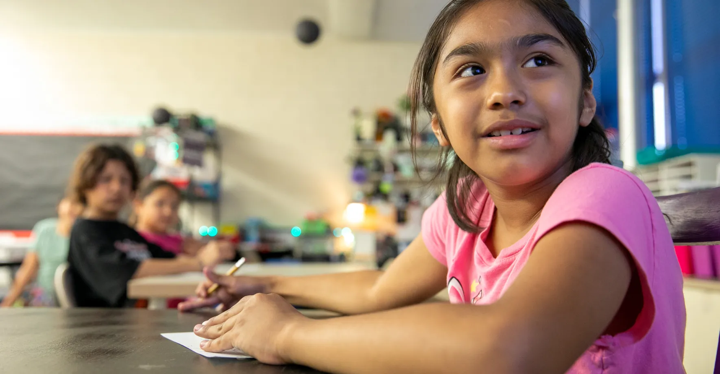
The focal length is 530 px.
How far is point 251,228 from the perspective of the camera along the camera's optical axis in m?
5.40

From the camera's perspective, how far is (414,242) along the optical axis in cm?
96

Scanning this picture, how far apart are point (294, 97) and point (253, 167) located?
0.90m

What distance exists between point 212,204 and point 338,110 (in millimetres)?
1714

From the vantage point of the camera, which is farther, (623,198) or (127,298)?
(127,298)

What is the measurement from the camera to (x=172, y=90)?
5.79 metres

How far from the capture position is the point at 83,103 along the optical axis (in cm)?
569

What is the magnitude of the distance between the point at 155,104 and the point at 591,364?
586 cm

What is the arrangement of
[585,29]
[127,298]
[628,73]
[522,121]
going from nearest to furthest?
[522,121], [585,29], [127,298], [628,73]

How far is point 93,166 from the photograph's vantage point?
7.14 ft

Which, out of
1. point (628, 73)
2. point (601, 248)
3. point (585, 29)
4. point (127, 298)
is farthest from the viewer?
point (628, 73)

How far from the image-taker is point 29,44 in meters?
5.72

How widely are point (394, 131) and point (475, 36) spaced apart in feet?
15.4

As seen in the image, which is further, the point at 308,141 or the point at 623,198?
the point at 308,141

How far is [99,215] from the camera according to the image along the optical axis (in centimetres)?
217

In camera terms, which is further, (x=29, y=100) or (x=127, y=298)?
(x=29, y=100)

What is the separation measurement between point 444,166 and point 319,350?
487 mm

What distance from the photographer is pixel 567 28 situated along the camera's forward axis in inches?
26.8

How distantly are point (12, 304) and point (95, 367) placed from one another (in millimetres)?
3317

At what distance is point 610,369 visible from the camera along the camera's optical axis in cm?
53

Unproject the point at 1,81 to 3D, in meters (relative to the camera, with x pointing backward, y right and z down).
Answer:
(-5.67, -3.83, -1.13)

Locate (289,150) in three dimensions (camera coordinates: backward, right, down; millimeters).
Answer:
(-5867, -784, -402)

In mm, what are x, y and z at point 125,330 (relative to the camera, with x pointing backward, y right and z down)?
(-782, -345, 211)
